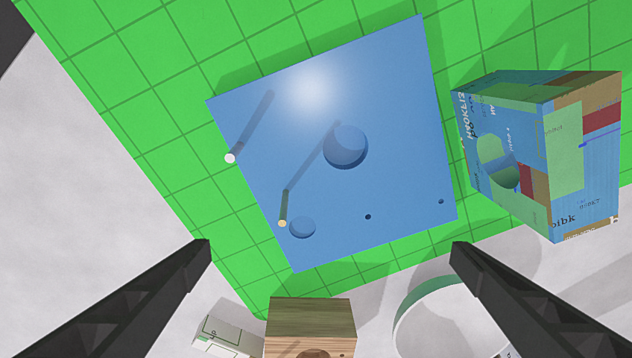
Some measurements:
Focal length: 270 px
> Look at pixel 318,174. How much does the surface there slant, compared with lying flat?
0 degrees
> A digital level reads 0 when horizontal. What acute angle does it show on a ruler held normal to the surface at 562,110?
90 degrees
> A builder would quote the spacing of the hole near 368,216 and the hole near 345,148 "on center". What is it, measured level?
2.7 in
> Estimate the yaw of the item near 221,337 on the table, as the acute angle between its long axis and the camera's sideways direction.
36 degrees
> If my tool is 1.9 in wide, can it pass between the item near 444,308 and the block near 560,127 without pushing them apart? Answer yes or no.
Yes
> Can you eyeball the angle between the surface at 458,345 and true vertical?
37 degrees
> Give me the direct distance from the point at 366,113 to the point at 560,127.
4.5 in
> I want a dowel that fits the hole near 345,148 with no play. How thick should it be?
1.5 in
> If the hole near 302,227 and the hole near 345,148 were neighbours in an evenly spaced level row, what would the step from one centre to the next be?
3.2 in
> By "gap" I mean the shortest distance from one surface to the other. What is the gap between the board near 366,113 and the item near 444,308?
2.1 in
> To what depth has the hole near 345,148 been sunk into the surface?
0.5 in
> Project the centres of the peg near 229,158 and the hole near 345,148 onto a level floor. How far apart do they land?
3.3 in
